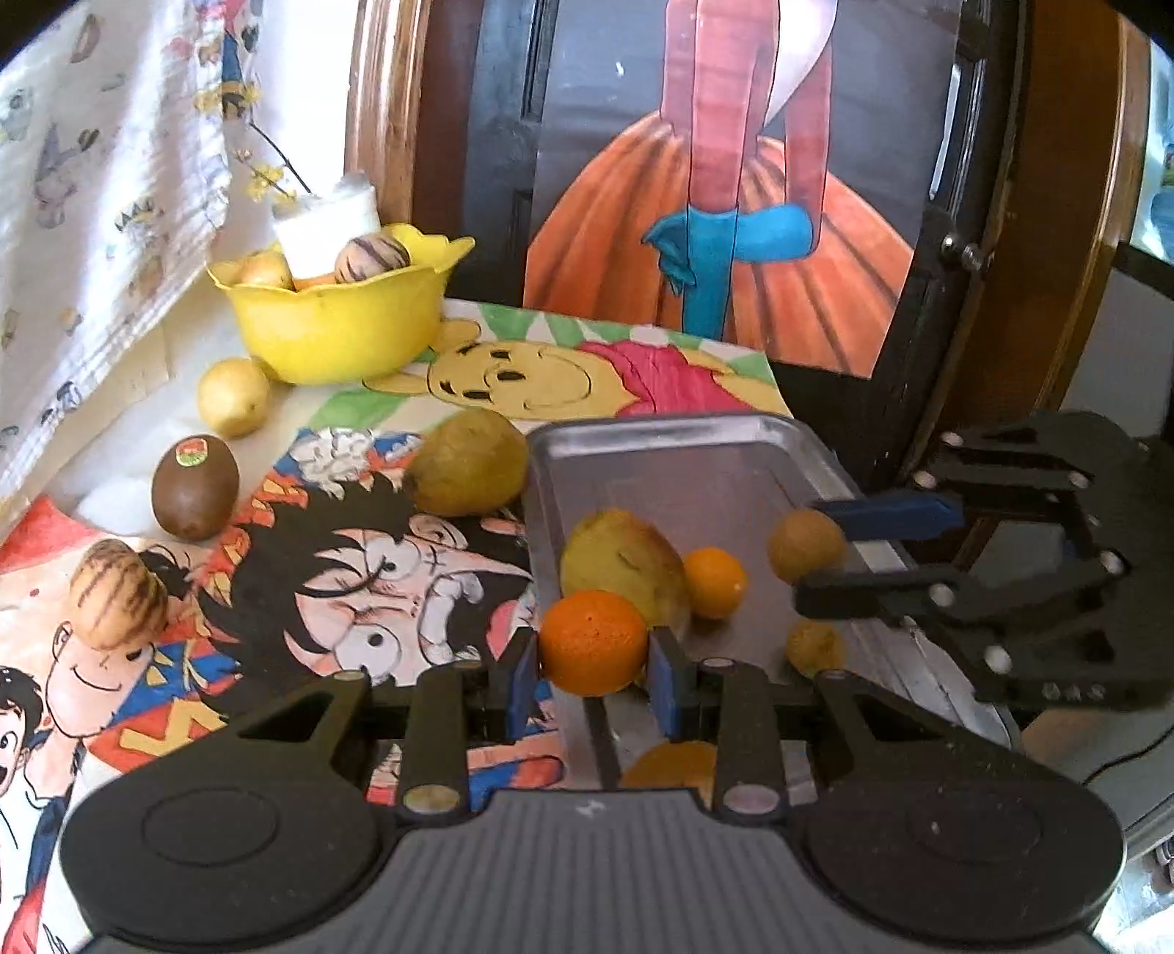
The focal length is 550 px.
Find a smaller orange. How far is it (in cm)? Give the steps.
Location: (714, 581)
Edge pixels: (711, 547), (725, 621)
Apparent span = √((725 − 711)² + (621 − 547)²) = 75 px
True span ≈ 3.5 cm
Depth = focal length × true span ÷ apparent span = 550 × 3.5 ÷ 75 = 25.7 cm
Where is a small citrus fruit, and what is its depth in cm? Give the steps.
Location: (593, 643)
Edge pixels: (594, 589), (594, 697)
Apparent span = 697 − 589 = 108 px
True span ≈ 3.2 cm
Depth = focal length × true span ÷ apparent span = 550 × 3.2 ÷ 108 = 16.3 cm
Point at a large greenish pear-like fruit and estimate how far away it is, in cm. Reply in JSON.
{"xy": [469, 462], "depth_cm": 26.2}
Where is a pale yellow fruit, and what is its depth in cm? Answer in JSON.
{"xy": [234, 396], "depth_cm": 30.2}
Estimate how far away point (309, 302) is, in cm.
30.8
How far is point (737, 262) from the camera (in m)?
0.712
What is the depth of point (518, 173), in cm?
62.8
